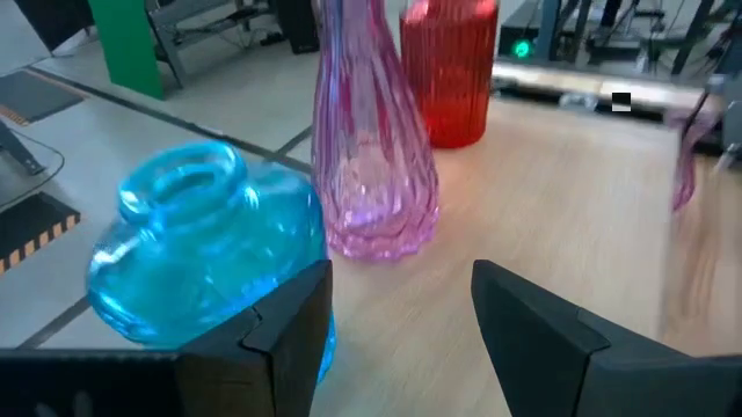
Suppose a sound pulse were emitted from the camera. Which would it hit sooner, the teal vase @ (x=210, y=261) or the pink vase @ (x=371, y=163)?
the teal vase
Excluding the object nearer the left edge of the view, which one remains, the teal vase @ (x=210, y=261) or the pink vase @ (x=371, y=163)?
the pink vase
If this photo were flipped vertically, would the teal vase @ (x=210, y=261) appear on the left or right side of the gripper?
left
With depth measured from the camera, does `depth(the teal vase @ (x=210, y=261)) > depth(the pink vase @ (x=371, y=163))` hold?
no
